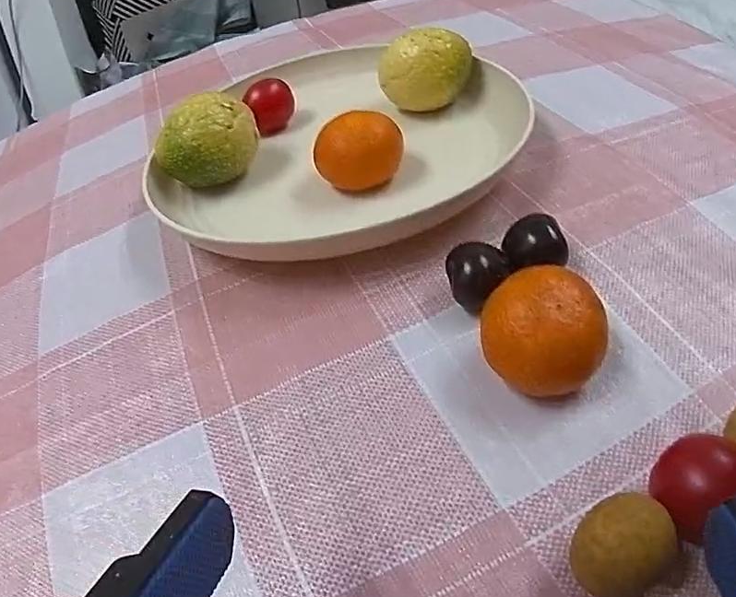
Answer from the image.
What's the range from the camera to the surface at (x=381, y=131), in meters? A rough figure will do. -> approx. 0.28 m
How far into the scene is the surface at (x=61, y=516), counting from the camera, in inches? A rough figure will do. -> approx. 8 in
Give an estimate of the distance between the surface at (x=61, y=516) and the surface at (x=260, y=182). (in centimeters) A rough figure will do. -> approx. 21 cm
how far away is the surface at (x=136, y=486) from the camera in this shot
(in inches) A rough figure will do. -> approx. 8 in
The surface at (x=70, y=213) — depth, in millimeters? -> approx. 354 mm
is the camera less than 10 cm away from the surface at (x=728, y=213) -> no
